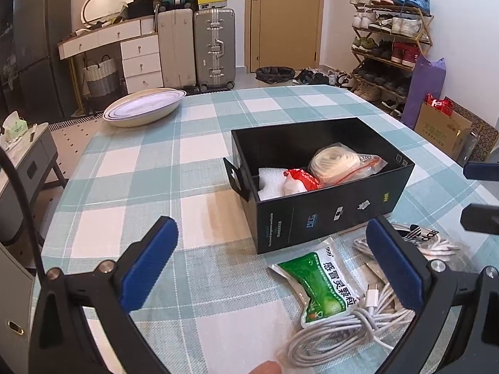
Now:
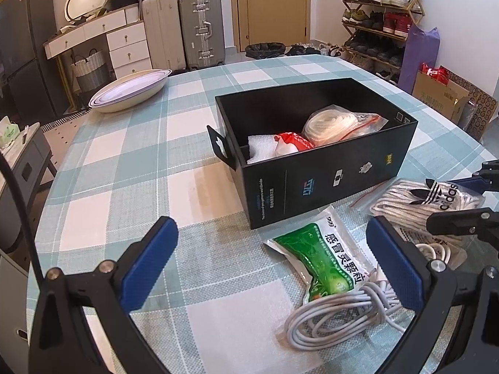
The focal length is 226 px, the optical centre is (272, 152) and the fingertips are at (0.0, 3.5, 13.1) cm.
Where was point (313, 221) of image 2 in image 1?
[313, 250]
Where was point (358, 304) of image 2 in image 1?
[349, 327]
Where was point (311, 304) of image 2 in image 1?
[309, 325]
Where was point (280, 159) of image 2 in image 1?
[289, 198]
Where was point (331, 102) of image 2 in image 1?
[337, 140]
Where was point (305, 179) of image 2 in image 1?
[309, 214]
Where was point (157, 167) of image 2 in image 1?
[171, 189]
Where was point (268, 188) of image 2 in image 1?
[276, 220]
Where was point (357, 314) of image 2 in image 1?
[348, 335]
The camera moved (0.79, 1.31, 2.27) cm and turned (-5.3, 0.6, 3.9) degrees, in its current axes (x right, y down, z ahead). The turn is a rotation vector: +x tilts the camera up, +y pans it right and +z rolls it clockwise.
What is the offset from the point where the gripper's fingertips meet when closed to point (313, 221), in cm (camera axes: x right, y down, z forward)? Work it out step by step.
Same point in image 1: (313, 250)
Lens distortion: small
Corrected for the turn = (313, 250) rotated by (5.3, -0.6, -3.9) degrees = (315, 223)
Parallax in x = 315 - 313 = 2 px, too small to triangulate
Depth: about 19.1 cm
Right of the camera: about 3.6 cm
Down from the camera: about 6.1 cm
Offset = (right, down, depth) - fingertips = (3.6, 6.1, 19.1) - (0.0, 3.5, 13.1) = (3.6, 2.6, 6.0) cm
Between the fingers? no
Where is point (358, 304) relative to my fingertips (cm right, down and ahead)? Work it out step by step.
Same point in image 1: (349, 327)
Lens distortion: too large to triangulate
Depth: about 10.8 cm
Right of the camera: about 5.2 cm
Down from the camera: about 9.4 cm
Offset = (right, down, depth) - fingertips = (5.2, 9.4, 10.8) - (0.0, 3.5, 13.1) = (5.2, 5.9, -2.3) cm
Between the fingers? no
